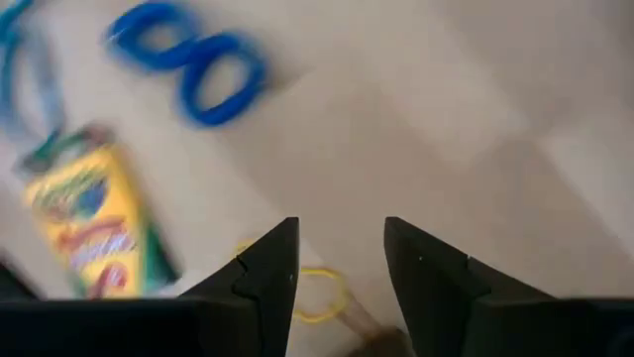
Is the yellow-and-green crayon box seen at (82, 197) located at the right of the gripper, in this picture?
no

If the end effector travels 0.04 meters straight along where it's pointed, does it stop short of the yellow-and-green crayon box?
yes

